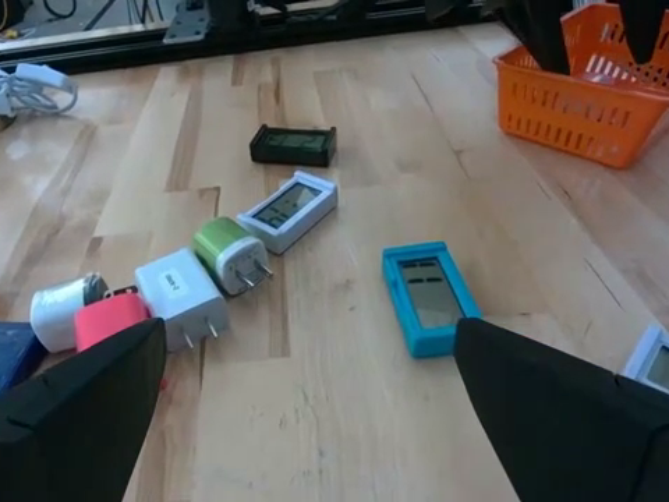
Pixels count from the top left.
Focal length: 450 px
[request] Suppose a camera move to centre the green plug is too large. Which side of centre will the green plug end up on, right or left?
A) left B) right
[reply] B
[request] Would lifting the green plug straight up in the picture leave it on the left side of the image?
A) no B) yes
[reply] B
